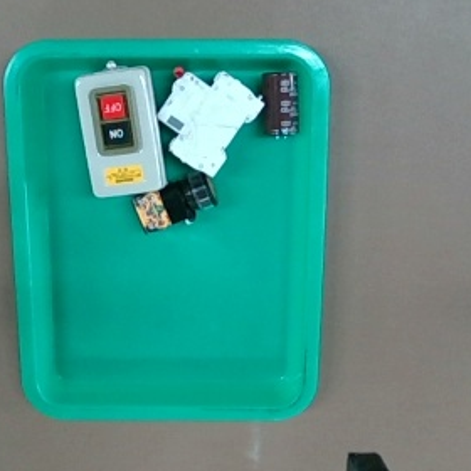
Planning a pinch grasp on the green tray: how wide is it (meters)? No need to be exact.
Roughly 0.26 metres.
